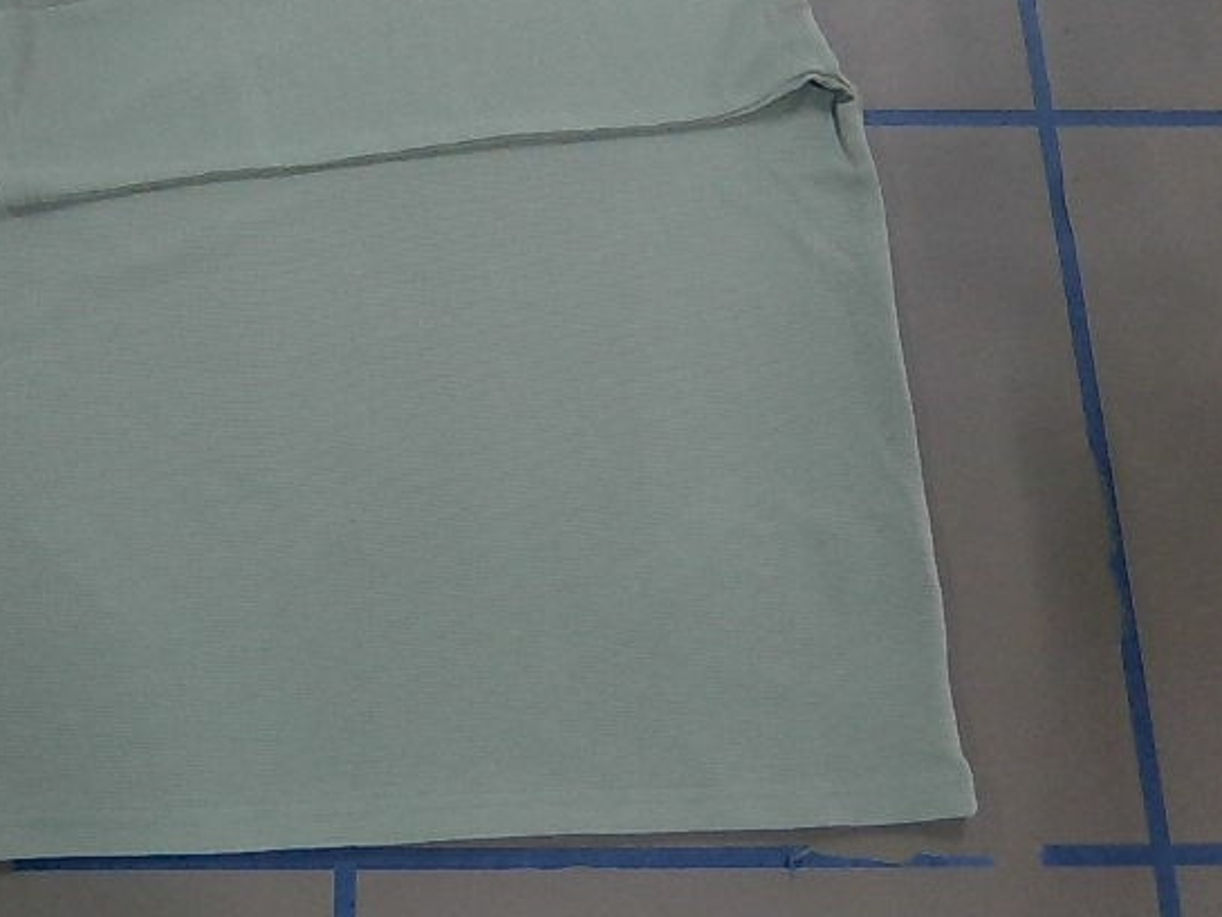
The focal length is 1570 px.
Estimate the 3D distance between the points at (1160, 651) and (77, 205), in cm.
61.6
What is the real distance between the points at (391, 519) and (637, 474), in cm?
13.2
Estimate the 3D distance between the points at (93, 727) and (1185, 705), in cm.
54.7
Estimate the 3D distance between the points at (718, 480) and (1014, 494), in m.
0.157
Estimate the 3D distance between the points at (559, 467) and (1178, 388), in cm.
34.1
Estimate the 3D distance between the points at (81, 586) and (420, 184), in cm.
28.7
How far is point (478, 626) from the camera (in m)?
0.797
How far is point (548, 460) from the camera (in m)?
0.825
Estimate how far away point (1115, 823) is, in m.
0.766
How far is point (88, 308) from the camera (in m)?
0.854
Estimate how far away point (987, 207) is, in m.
0.887
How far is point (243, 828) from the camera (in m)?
0.757
